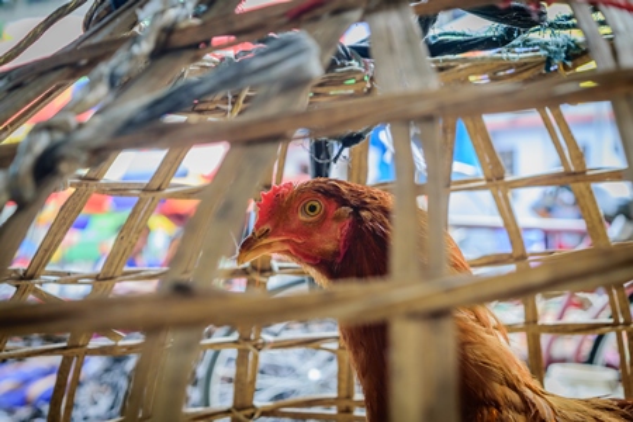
Camera-to-vertical bamboo bar seen at (512, 229) range? Report lengths in mm. Format: JSON Answer: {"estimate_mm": 496}
